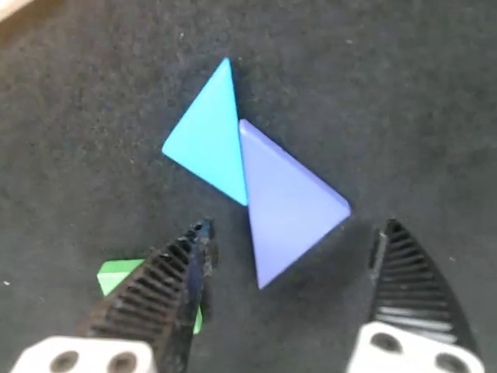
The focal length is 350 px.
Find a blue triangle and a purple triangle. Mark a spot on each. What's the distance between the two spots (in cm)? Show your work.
Blue triangle: pixel (206, 139), depth ~ 11.3 cm
Purple triangle: pixel (285, 199), depth ~ 12.4 cm
Difference in the image plane ~ 3.3 cm
Depth difference = 12.4 - 11.3 = 1.1 cm
Total distance = sqrt(difference in the image plane**2 + depth difference**2) = sqrt(3.3**2 + 1.1**2) = 3.5 cm
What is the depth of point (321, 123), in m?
0.117
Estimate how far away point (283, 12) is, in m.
0.102
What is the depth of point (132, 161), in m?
0.123
